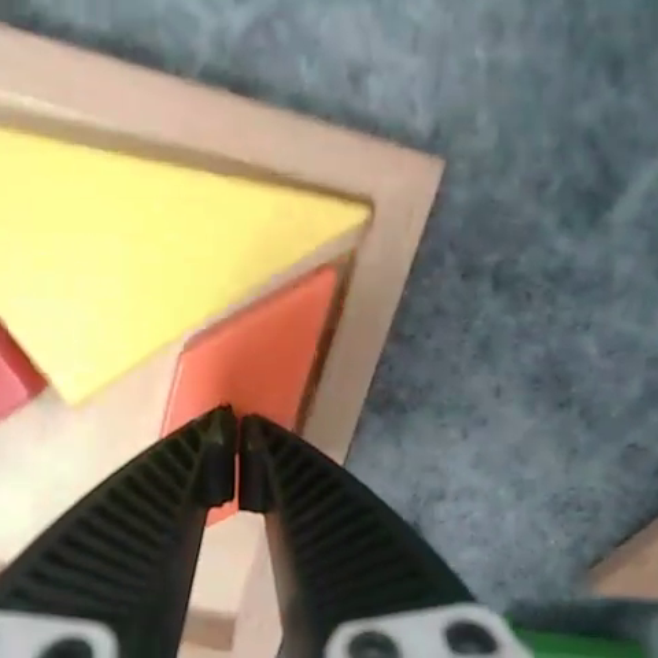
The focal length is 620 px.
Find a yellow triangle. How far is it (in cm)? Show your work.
Location: (102, 254)
Edge pixels: (51, 381), (101, 149)
Span in the image = sqrt((101 - 51)^2 + (381 - 149)^2) = 237 px
Physical span ≈ 4.5 cm
Distance = focal length * physical span / span in the image = 620 * 4.5 / 237 = 11.8 cm
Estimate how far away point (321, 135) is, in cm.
10.7
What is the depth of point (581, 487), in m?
0.135
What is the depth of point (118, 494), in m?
0.098
